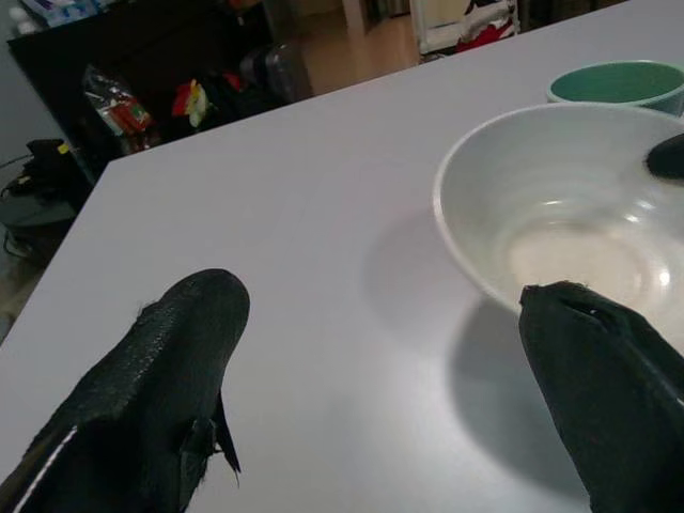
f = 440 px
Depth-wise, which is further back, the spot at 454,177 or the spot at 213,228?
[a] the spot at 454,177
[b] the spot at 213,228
b
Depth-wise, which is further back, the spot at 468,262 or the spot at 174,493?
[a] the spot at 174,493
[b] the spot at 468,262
b
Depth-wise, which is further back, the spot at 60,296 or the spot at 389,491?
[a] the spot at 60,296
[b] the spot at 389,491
a
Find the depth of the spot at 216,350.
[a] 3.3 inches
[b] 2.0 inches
a
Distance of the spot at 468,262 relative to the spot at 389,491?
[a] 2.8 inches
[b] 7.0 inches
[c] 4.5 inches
c
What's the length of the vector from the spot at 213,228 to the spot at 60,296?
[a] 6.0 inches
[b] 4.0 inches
a
